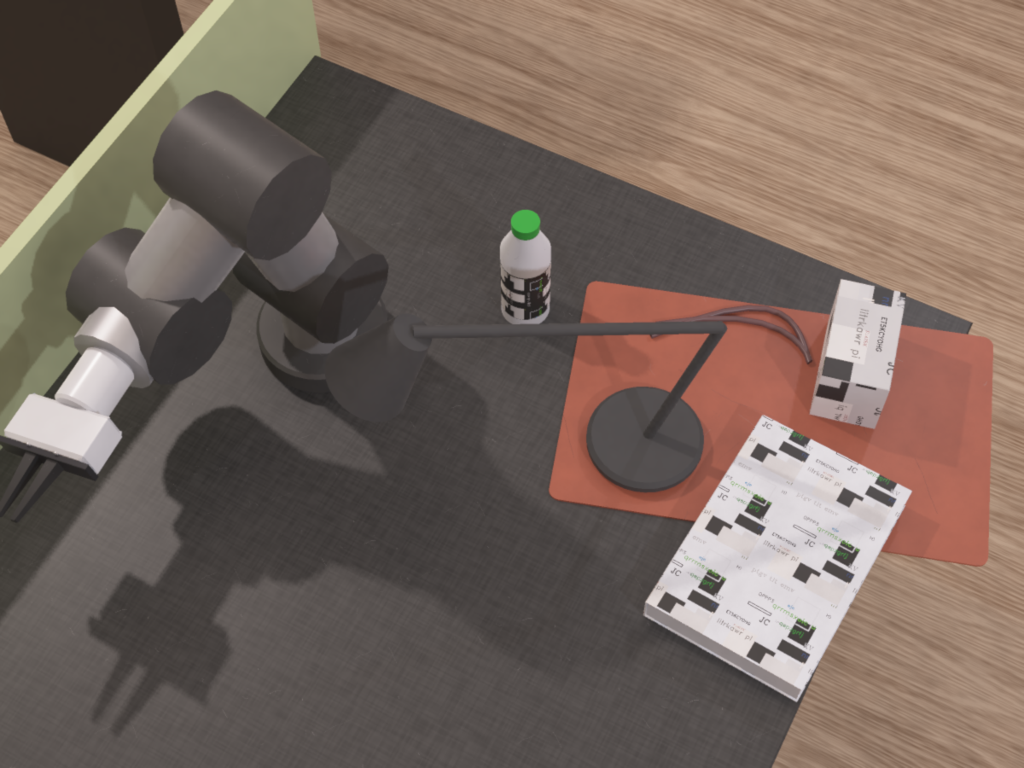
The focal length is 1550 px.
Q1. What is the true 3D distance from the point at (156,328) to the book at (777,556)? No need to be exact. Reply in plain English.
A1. 0.6 meters

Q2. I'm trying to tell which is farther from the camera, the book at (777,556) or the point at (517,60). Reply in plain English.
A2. It would be the point at (517,60).

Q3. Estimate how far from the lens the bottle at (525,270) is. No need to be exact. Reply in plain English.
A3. It's 1.6 meters away.

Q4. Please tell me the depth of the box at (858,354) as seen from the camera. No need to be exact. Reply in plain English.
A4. I'd say 1.6 meters.

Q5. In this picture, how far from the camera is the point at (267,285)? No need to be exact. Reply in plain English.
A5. Roughly 1.6 meters from the viewpoint.

